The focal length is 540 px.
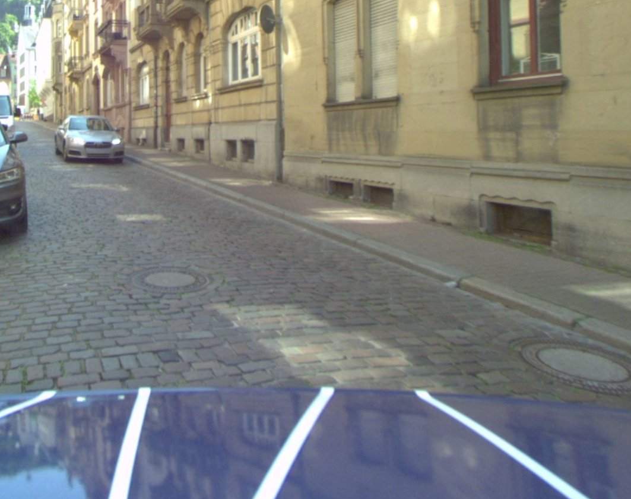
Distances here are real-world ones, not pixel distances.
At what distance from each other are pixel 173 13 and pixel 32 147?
11.0 m

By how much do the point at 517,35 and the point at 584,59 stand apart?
99.7 inches

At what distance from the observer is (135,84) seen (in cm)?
2171

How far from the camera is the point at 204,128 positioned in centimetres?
1521

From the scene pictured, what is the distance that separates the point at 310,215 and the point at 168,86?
40.3ft

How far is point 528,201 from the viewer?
22.5 ft

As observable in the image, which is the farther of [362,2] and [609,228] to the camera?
[362,2]

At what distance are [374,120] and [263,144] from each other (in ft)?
12.0

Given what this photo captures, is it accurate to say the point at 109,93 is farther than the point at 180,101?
Yes

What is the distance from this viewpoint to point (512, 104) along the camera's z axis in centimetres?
681

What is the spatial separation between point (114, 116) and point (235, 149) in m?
14.7

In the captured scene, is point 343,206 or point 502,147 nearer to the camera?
point 502,147

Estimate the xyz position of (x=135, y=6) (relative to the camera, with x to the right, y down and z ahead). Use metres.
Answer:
(-7.43, -10.14, 20.85)

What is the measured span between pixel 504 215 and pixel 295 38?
5332mm

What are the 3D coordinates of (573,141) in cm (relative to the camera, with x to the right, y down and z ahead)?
(246, -115, 639)

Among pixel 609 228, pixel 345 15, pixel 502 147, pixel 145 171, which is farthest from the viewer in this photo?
pixel 145 171

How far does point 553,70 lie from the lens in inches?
269

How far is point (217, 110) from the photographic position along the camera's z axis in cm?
1403

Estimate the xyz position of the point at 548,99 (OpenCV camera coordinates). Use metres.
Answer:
(2.32, -1.61, 6.44)

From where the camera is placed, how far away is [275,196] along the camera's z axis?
422 inches

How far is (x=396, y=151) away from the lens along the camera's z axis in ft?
28.0

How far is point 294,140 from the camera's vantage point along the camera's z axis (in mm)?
10920

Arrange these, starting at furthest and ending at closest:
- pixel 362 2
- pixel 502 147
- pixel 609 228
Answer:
pixel 362 2, pixel 502 147, pixel 609 228
